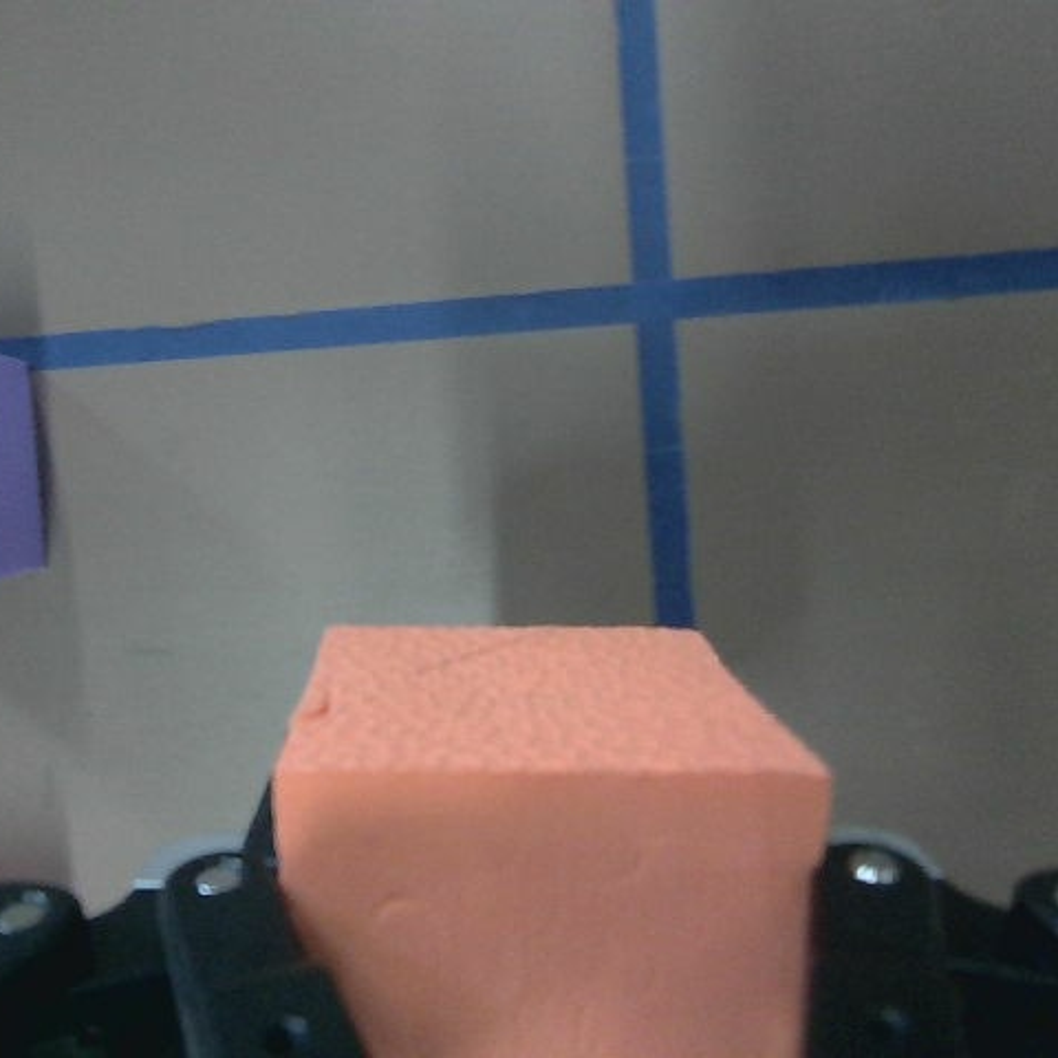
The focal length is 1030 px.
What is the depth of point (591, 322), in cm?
26.1
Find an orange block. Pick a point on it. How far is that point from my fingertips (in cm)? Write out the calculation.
Where the fingertips would meet: at (517, 776), depth ≈ 15.9 cm
Orange block: at (554, 836), depth ≈ 10.9 cm
Forward = object depth - fingertip depth = 10.9 - 15.9 = -5.0 cm
Right of the fingertips ≈ 0.0 cm
Down from the fingertips ≈ -0.6 cm
Total distance = √(forward² + right² + down²) = √((-5.0)² + 0.0² + (-0.6)²) = 5.0 cm
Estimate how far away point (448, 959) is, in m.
0.111
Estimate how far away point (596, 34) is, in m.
0.255
